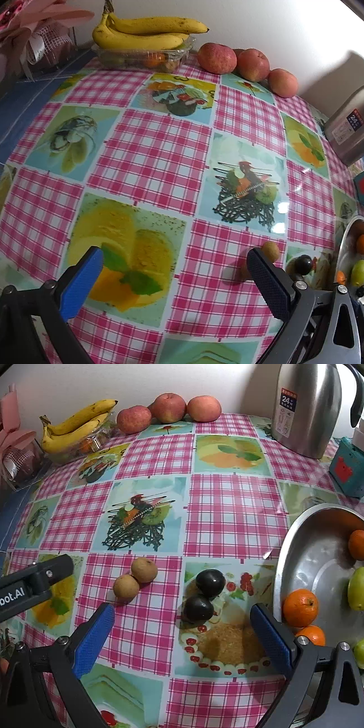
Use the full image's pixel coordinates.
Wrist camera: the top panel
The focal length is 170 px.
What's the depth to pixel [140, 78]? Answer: 25 cm
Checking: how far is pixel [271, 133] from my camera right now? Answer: 24 cm
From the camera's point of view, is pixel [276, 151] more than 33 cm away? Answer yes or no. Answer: no
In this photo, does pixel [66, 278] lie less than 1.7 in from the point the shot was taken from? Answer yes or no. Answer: no
